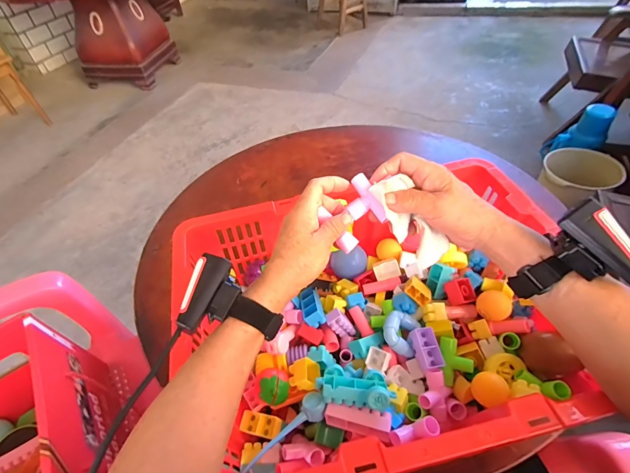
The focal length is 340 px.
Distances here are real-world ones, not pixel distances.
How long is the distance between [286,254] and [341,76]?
212.1 centimetres

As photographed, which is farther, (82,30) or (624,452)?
(82,30)

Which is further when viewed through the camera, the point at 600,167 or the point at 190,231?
the point at 600,167

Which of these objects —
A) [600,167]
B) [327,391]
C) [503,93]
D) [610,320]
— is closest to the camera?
[610,320]

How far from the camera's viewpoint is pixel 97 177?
1.639 meters

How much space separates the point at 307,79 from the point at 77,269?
168.4cm

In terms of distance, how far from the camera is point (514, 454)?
412mm

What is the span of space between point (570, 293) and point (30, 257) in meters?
1.650

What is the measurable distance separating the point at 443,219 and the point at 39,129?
2.541 m

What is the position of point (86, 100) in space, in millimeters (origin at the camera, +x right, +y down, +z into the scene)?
(-1446, -855, 2090)

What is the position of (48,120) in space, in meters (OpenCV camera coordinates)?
(-1.593, -0.690, 1.959)

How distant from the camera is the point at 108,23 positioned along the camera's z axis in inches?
77.02

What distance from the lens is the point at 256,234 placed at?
51.3cm

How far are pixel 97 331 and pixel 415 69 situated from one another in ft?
7.267

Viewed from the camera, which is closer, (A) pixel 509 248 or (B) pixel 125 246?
(A) pixel 509 248

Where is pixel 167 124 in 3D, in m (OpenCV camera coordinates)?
(-0.858, -0.643, 1.946)

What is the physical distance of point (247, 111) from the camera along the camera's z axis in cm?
195.6

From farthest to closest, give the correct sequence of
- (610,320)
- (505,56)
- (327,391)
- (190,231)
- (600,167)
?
(505,56) → (600,167) → (190,231) → (327,391) → (610,320)

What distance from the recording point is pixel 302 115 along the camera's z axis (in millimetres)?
1913

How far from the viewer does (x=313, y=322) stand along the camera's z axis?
1.493 feet

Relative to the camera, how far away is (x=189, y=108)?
6.712ft

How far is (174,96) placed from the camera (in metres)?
2.158

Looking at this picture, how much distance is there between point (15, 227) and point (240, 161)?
1273 millimetres
